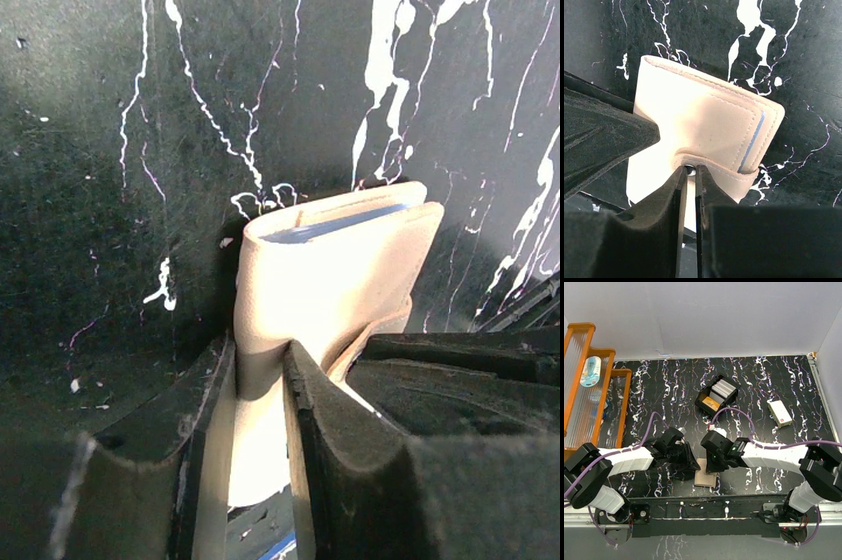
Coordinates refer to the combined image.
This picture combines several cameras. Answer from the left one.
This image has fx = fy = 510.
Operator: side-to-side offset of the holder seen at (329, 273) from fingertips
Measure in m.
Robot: Just about 0.020 metres right.
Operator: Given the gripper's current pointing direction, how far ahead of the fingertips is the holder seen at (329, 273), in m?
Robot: 0.009 metres in the pointing direction.
